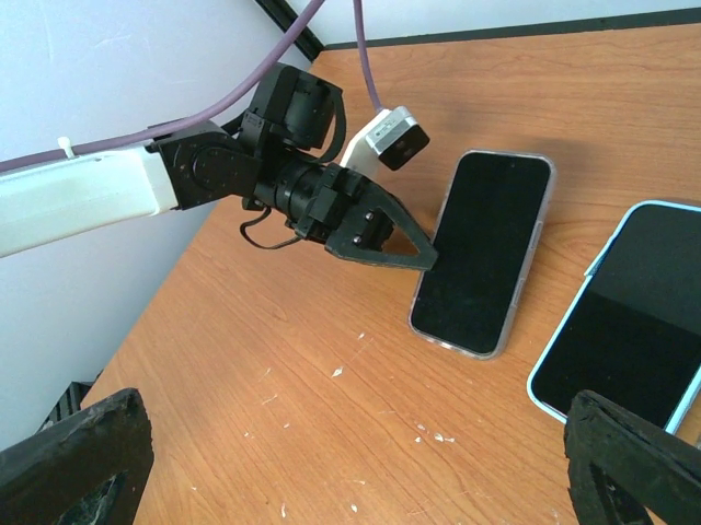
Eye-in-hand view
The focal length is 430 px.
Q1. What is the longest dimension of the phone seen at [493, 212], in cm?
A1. 15.3

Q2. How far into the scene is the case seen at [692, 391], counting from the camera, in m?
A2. 0.216

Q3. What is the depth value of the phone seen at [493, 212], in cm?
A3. 31.6

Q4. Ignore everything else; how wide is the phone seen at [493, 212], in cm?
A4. 7.5

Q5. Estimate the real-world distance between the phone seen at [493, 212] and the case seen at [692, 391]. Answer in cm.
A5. 15.8

